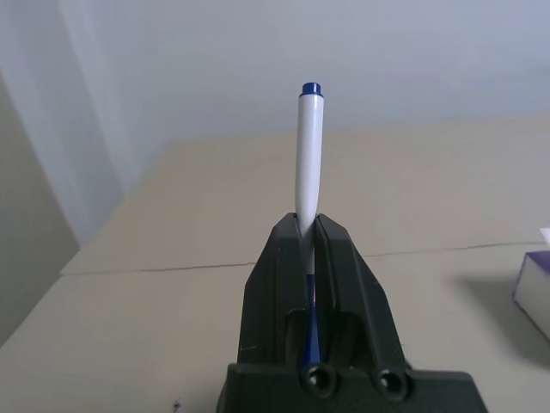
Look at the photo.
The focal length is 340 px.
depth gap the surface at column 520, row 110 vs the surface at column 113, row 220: 11.0 in
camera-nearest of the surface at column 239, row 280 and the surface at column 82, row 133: The surface at column 239, row 280
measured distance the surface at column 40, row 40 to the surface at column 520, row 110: 48.2 in
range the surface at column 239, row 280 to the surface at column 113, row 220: 12.6 in
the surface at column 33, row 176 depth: 33.2 in
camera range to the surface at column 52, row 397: 12.6 in
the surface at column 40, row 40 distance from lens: 31.2 in
